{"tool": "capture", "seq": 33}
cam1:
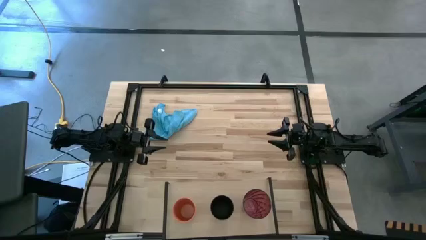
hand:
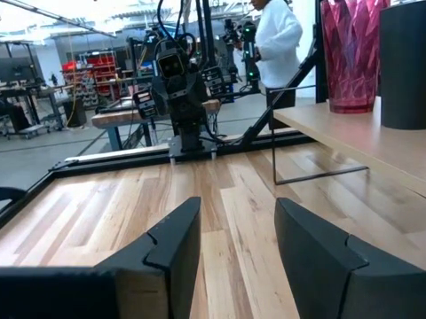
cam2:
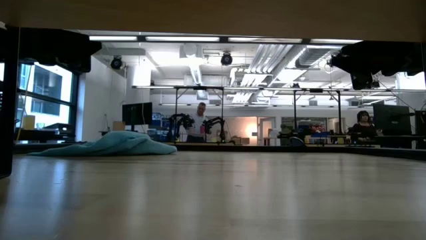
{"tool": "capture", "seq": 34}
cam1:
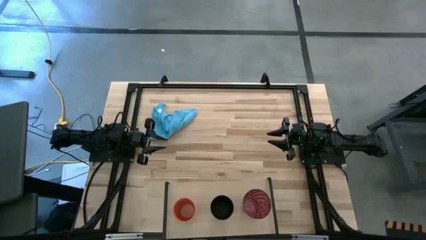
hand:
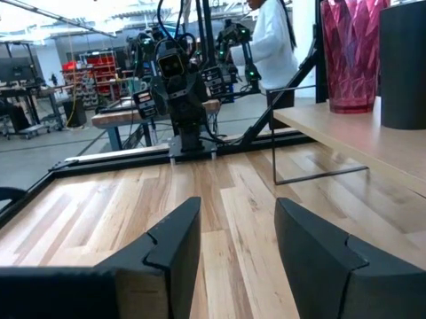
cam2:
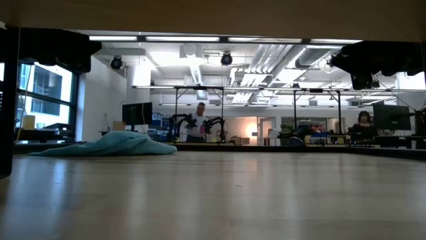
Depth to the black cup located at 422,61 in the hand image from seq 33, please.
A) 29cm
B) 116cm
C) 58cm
A) 29cm

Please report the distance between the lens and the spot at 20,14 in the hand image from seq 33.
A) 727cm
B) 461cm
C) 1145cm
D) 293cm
B) 461cm

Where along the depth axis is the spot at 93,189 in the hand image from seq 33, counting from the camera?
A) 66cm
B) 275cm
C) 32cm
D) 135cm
A) 66cm

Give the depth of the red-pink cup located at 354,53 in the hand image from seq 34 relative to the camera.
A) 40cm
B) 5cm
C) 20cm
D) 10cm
A) 40cm

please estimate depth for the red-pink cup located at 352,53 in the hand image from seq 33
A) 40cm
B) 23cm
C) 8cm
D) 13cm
A) 40cm

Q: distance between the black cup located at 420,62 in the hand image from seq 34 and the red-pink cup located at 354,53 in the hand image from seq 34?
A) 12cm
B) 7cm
A) 12cm

